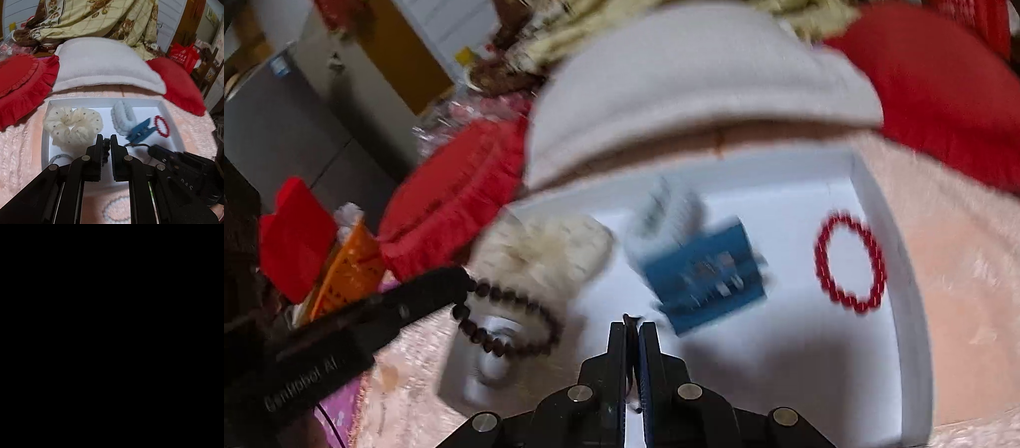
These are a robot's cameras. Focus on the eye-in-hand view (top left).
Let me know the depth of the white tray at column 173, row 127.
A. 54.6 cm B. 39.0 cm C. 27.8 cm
C.
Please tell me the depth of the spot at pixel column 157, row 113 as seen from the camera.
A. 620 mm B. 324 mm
B.
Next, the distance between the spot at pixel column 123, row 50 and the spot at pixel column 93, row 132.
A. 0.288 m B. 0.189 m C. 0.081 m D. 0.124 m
A.
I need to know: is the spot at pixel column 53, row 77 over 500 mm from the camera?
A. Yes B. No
B.
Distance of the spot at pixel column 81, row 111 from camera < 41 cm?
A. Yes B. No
A.
